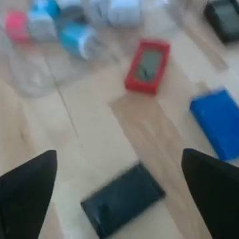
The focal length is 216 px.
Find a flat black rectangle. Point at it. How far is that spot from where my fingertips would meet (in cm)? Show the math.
Where the fingertips would meet: at (122, 159), depth ≈ 11.0 cm
Flat black rectangle: at (123, 200), depth ≈ 18.1 cm
Ahead = object depth − fingertip depth = 18.1 − 11.0 = 7.1 cm
Right of the fingertips ≈ 0.7 cm
Down from the fingertips ≈ 4.7 cm
Straight-line distance = √(ahead² + right² + down²) = √(7.1² + 0.7² + 4.7²) = 8.5 cm
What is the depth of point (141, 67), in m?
0.25
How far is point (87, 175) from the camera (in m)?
0.21
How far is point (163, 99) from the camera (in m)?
0.24
